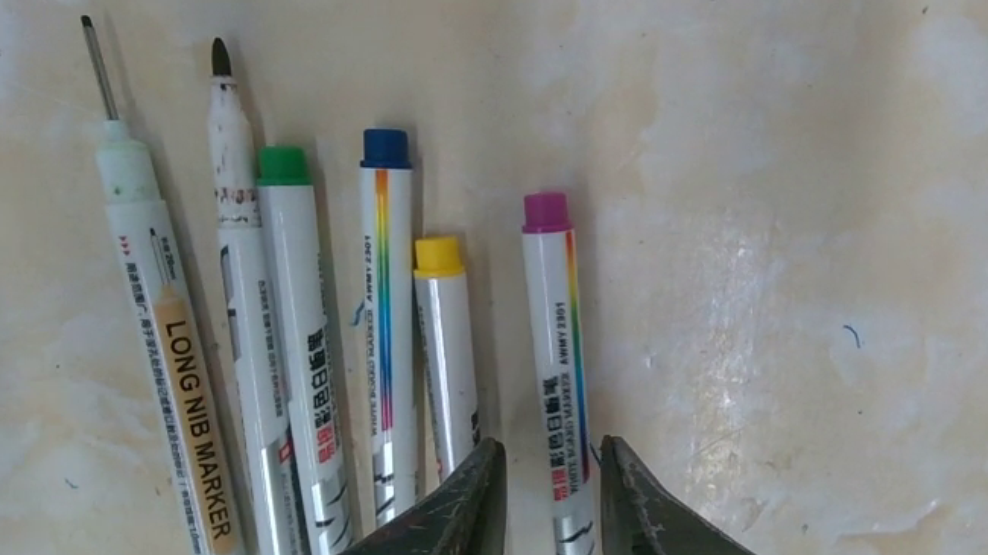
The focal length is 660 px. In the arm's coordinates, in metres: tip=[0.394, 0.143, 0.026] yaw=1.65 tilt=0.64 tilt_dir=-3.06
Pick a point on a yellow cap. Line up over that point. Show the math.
Yellow cap: pixel (440, 263)
Where the gripper would land: (554, 450)
Offset right in the image ≈ -0.024 m
Offset up in the image ≈ 0.042 m
Image right, in the arm's axes = (cos(yaw), sin(yaw)) = (cos(1.65), sin(1.65)) = (-0.079, 0.997)
Image up, in the arm's axes = (-sin(yaw), cos(yaw)) = (-0.997, -0.079)
Move = offset right · image right + offset up · image up = -0.024 · (-0.079, 0.997) + 0.042 · (-0.997, -0.079) = (-0.040, -0.027) m
New position = tip + move = (0.394, 0.143) + (-0.040, -0.027) = (0.354, 0.116) m
Length of the move = √((-0.040)² + (-0.027)²) = 0.048 m
Lined up before moving (within 0.02 m)? 0.048 ≥ 0.02, so no
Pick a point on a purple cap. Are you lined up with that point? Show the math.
Purple cap: pixel (541, 204)
Where the gripper would land: (554, 450)
Offset right in the image ≈ -0.003 m
Offset up in the image ≈ 0.054 m
Image right, in the arm's axes = (cos(yaw), sin(yaw)) = (cos(1.65), sin(1.65)) = (-0.079, 0.997)
Image up, in the arm's axes = (-sin(yaw), cos(yaw)) = (-0.997, -0.079)
Move = offset right · image right + offset up · image up = -0.003 · (-0.079, 0.997) + 0.054 · (-0.997, -0.079) = (-0.054, -0.007) m
New position = tip + move = (0.394, 0.143) + (-0.054, -0.007) = (0.340, 0.136) m
Length of the move = √((-0.054)² + (-0.007)²) = 0.054 m
Lined up (within 0.02 m)? 0.054 ≥ 0.02, so no
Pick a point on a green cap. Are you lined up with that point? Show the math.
Green cap: pixel (283, 158)
Where the gripper would land: (554, 450)
Offset right in the image ≈ -0.054 m
Offset up in the image ≈ 0.063 m
Image right, in the arm's axes = (cos(yaw), sin(yaw)) = (cos(1.65), sin(1.65)) = (-0.079, 0.997)
Image up, in the arm's axes = (-sin(yaw), cos(yaw)) = (-0.997, -0.079)
Move = offset right · image right + offset up · image up = -0.054 · (-0.079, 0.997) + 0.063 · (-0.997, -0.079) = (-0.059, -0.059) m
New position = tip + move = (0.394, 0.143) + (-0.059, -0.059) = (0.335, 0.084) m
Length of the move = √((-0.059)² + (-0.059)²) = 0.083 m
Lined up (within 0.02 m)? 0.083 ≥ 0.02, so no
